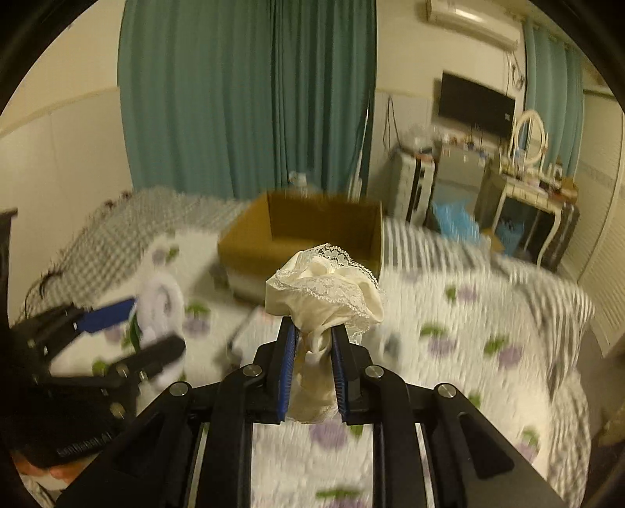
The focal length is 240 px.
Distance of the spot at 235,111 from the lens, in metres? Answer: 1.412 m
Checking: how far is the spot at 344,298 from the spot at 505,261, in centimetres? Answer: 57.0 cm
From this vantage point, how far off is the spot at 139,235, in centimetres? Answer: 45.5 cm
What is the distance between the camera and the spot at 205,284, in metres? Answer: 0.402 m
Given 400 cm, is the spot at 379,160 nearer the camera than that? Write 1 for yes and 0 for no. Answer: 1
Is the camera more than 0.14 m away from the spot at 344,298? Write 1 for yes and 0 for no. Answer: 0
